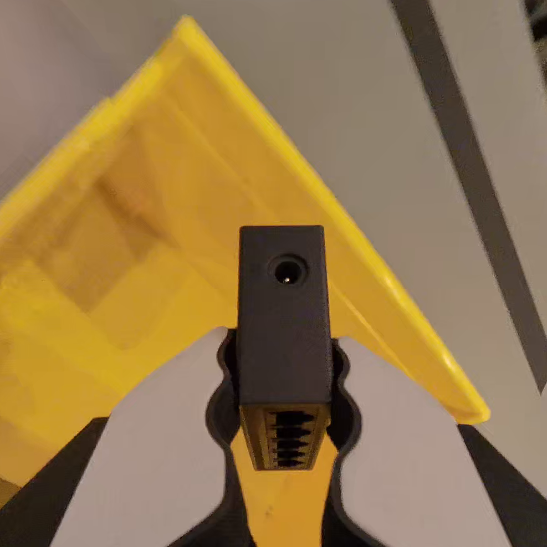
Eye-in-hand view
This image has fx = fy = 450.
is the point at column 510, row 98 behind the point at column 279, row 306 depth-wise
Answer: yep
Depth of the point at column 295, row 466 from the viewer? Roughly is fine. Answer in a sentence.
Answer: Its depth is about 15cm.
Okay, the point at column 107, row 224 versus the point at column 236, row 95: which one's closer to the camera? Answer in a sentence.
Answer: The nearer one is the point at column 236, row 95.
